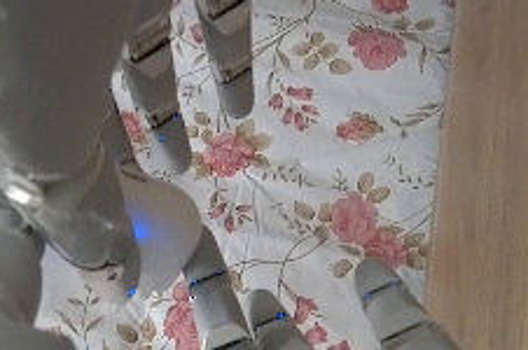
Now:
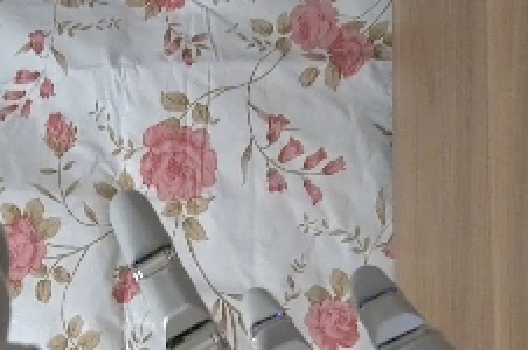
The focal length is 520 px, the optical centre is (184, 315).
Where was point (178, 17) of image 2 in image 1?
[227, 184]
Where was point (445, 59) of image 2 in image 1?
[479, 305]
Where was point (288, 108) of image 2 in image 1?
[318, 294]
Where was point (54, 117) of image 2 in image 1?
hidden
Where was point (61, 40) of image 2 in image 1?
hidden
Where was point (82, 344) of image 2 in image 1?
out of view
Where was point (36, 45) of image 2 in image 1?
hidden
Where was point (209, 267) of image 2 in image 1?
out of view
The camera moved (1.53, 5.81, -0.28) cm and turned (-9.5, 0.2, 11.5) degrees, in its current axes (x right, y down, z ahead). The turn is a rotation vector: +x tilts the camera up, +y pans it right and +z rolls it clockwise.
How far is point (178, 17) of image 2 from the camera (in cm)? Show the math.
Match in image 1: (227, 184)
Lens distortion: small, but non-square pixels can throw off triangulation
Depth by eye ≈ 55.7 cm
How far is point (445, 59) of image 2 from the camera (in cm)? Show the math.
Match in image 1: (479, 305)
Lens distortion: small, but non-square pixels can throw off triangulation
Depth by eye ≈ 37.5 cm
